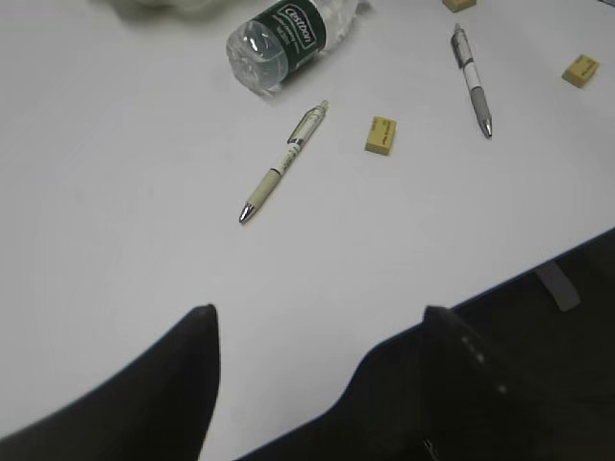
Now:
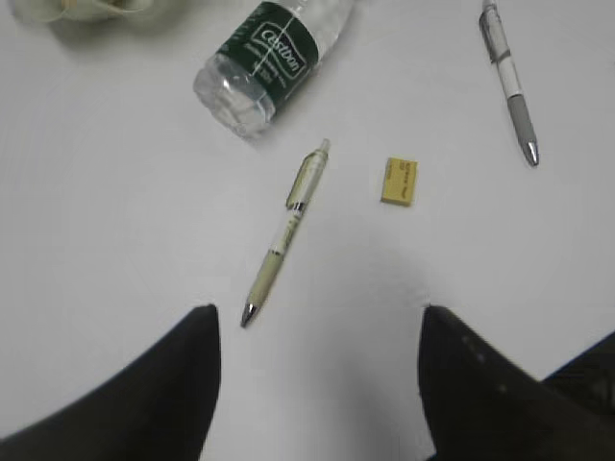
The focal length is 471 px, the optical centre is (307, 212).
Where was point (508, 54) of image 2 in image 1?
[472, 60]
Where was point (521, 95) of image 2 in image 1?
[480, 87]
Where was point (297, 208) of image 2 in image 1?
[296, 142]
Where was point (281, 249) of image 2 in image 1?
[280, 169]
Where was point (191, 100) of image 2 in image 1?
[220, 66]
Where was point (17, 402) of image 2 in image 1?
[29, 266]
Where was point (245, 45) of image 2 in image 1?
[272, 16]
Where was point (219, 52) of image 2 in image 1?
[251, 20]
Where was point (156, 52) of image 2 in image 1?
[197, 33]
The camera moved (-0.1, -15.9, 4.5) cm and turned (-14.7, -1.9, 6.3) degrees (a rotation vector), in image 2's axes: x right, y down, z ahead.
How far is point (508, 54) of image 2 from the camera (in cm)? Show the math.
In image 1: (472, 60)
Lens distortion: small
With the camera's turn undone = (472, 60) rotated by (14.7, 1.9, -6.3) degrees = (486, -114)
Parallax in y = -114 - 54 = -168 px
Pixels from centre = -114 - 212 = -326 px
Depth = (focal length × move down - pixels from centre × move ahead) / parallax = (471 × (-15.9) - (-326) × 4.5) / (-168) = (-7488.9 - (-1467)) / (-168) = -6021.9 / (-168) = 35.8 cm
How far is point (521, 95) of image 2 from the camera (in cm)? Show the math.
In image 1: (480, 87)
Lens distortion: small
With the camera's turn undone = (480, 87) rotated by (14.7, 1.9, -6.3) degrees = (496, -81)
Parallax in y = -81 - 95 = -176 px
Pixels from centre = -81 - 212 = -293 px
Depth = (focal length × move down - pixels from centre × move ahead) / parallax = (471 × (-15.9) - (-293) × 4.5) / (-176) = (-7488.9 - (-1318.5)) / (-176) = -6170.4 / (-176) = 35.1 cm
